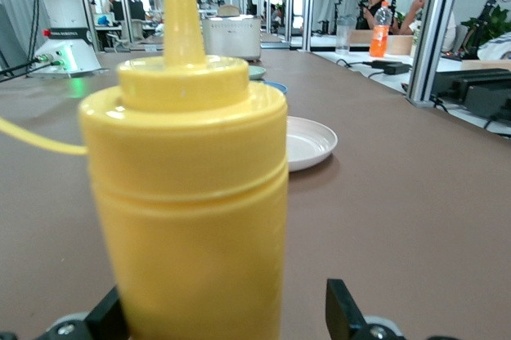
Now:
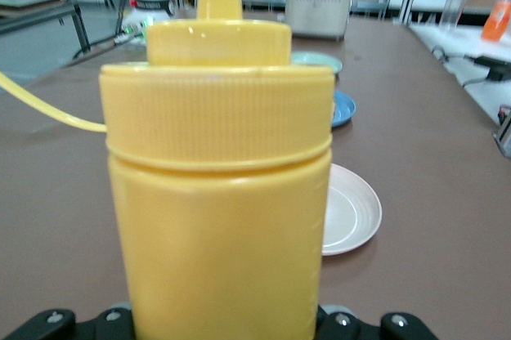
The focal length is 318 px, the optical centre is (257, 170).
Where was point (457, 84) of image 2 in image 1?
[364, 76]
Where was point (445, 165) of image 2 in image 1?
[374, 115]
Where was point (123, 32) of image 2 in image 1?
[37, 60]
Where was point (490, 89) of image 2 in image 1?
[389, 78]
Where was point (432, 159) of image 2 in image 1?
[363, 113]
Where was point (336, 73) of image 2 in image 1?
[261, 76]
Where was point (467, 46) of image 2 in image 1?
[362, 59]
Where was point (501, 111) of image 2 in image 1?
[403, 85]
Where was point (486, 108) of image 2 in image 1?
[391, 86]
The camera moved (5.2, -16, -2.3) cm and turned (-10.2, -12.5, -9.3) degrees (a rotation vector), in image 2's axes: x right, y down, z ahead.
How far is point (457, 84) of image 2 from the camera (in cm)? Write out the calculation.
Match in image 1: (364, 76)
Lens distortion: small
Without the rotation = (364, 76) rotated by (10.2, 12.5, 9.3) degrees = (483, 24)
Shift in y = 24 - 84 = -60 px
Pixels from centre = 24 - 170 = -146 px
Depth = (focal length × move down - pixels from centre × move ahead) / shift = (318 × (-16) - (-146) × (-2.3)) / (-60) = (-5088 - 335.8) / (-60) = -5423.8 / (-60) = 90.4 cm
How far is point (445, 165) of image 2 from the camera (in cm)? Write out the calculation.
Match in image 1: (374, 115)
Lens distortion: small
Without the rotation = (374, 115) rotated by (10.2, 12.5, 9.3) degrees = (483, 73)
Shift in y = 73 - 165 = -92 px
Pixels from centre = 73 - 170 = -97 px
Depth = (focal length × move down - pixels from centre × move ahead) / shift = (318 × (-16) - (-97) × (-2.3)) / (-92) = (-5088 - 223.1) / (-92) = -5311.1 / (-92) = 57.7 cm
